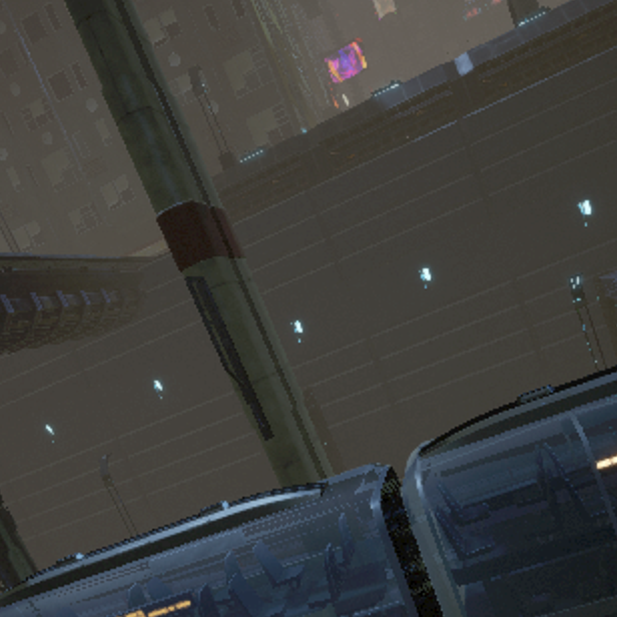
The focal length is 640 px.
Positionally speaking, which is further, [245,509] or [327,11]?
[327,11]

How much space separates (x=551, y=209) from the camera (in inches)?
948

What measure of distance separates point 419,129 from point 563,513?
18.7 meters

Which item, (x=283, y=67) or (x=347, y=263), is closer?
(x=347, y=263)

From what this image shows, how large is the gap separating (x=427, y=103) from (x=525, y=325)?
350 inches

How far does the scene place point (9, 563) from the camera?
1466 centimetres

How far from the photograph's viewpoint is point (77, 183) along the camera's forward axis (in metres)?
40.2

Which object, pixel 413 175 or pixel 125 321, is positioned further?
pixel 125 321

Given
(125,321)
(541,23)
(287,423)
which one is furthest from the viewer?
(125,321)

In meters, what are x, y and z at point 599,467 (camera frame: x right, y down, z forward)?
(3.58, 1.95, 7.39)

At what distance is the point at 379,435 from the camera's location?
25898 mm

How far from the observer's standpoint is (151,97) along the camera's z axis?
13.5 meters

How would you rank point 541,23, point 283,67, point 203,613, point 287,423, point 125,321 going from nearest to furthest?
point 203,613 → point 287,423 → point 541,23 → point 125,321 → point 283,67

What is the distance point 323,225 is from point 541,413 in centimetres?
1851

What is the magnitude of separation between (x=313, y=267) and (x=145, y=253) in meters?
16.4

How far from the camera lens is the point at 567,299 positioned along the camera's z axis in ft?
78.3

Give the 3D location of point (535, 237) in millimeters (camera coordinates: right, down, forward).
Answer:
(8503, -2472, 24234)

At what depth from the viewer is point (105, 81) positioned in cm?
1332

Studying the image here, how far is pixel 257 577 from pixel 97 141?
105 feet

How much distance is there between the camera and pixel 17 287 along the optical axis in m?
19.8

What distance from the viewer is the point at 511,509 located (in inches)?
700

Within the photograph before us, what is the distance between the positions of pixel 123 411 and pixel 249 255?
890 centimetres

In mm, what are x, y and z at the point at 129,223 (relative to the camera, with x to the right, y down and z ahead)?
(-9827, -4294, 38424)
